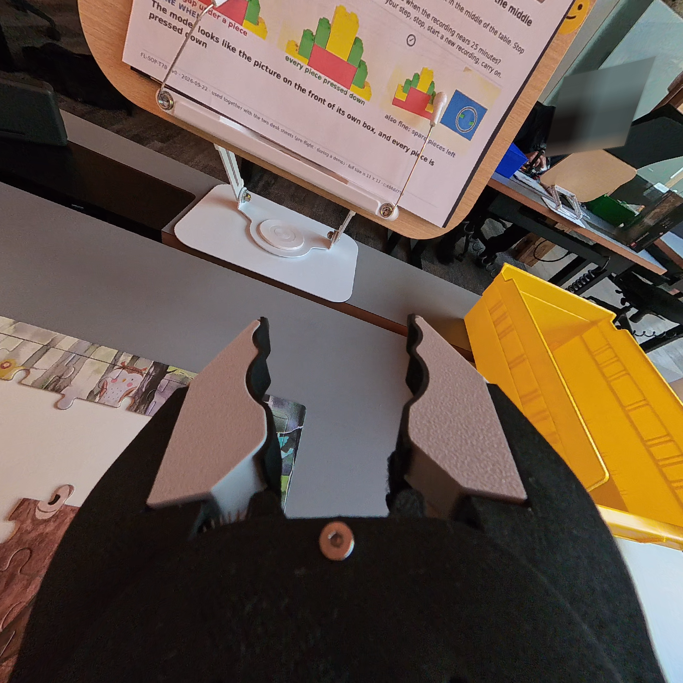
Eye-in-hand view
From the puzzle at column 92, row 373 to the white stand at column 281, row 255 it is 23.4 cm.
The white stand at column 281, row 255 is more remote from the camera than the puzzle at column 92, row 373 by 15.6 cm.
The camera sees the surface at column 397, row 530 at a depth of 5.1 cm.
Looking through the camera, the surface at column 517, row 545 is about 5.3 cm away.
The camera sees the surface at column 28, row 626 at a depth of 4.5 cm.
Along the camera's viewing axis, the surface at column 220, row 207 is 38.7 cm out.
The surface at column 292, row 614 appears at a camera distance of 4.2 cm.
